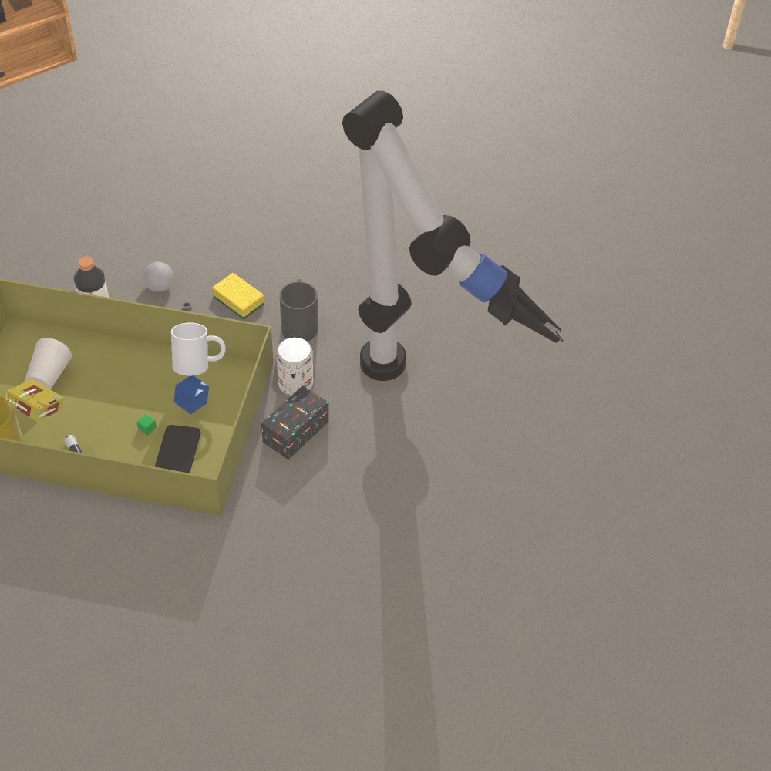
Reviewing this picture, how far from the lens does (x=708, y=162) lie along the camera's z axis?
331.5 centimetres

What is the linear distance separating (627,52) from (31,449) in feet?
6.39

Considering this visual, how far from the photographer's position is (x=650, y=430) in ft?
9.13

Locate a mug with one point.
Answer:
(298,311)

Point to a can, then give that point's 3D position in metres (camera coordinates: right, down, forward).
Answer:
(294, 365), at (-0.185, -0.042, 2.734)

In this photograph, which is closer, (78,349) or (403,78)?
(78,349)

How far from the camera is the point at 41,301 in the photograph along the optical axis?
286.7 centimetres

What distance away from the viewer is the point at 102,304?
2.83 m

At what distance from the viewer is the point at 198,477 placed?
2537 millimetres

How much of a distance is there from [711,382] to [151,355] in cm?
120.0

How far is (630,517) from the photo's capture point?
2.65 m

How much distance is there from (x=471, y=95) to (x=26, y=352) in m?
1.33

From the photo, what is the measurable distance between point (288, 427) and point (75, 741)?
72.8 cm

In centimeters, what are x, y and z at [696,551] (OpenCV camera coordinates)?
(60.3, 32.2, 259.9)

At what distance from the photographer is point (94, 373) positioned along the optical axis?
2.84m

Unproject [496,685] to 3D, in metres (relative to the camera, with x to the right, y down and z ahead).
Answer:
(0.199, 0.539, 2.409)

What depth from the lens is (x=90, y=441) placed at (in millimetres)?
2726

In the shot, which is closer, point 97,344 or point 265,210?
point 97,344

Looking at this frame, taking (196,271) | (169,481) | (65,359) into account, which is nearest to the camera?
(169,481)
